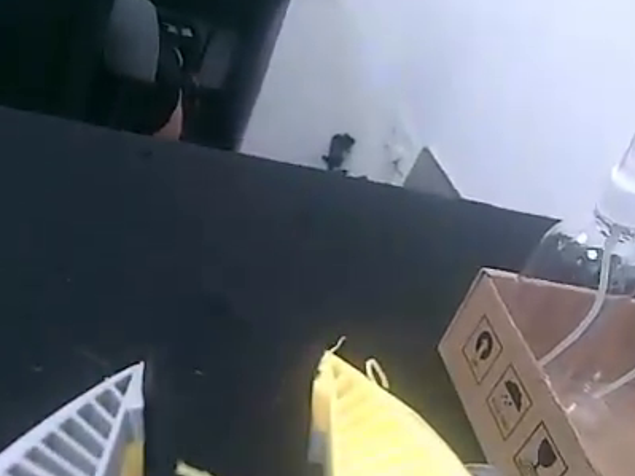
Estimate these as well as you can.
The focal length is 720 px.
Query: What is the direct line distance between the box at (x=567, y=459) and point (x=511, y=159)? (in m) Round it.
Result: That's roughly 1.09 m.
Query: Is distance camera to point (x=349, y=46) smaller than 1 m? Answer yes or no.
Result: no
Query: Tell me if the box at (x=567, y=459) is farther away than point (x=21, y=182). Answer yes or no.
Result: no
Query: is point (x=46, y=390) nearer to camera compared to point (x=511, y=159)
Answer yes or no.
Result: yes
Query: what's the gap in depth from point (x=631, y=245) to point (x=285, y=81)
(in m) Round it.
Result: Around 1.50 m deeper.
